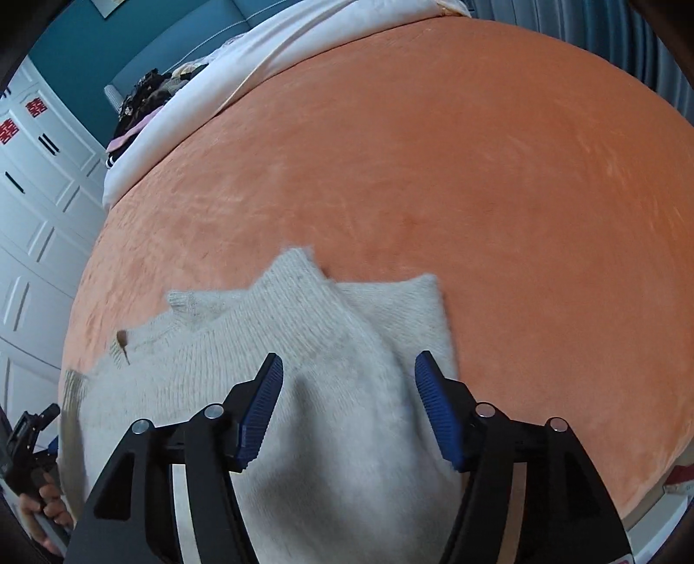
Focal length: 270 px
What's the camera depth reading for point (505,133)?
7.6 inches

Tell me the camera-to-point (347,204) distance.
8.3 inches

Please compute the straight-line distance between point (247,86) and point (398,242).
33.0 inches

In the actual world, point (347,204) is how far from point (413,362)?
5.5 inches

